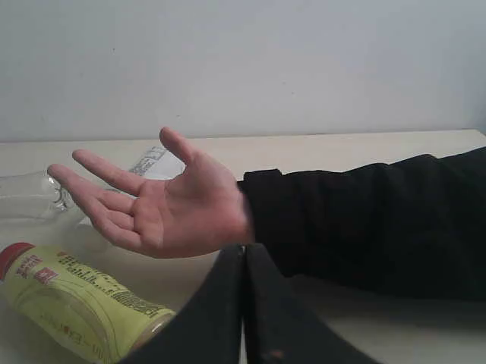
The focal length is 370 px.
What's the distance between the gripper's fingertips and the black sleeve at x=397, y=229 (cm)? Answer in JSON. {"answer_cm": 18.6}
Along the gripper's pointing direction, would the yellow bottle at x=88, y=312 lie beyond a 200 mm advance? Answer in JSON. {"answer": false}
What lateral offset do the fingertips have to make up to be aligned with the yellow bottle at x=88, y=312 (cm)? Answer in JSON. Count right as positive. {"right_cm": -11.3}
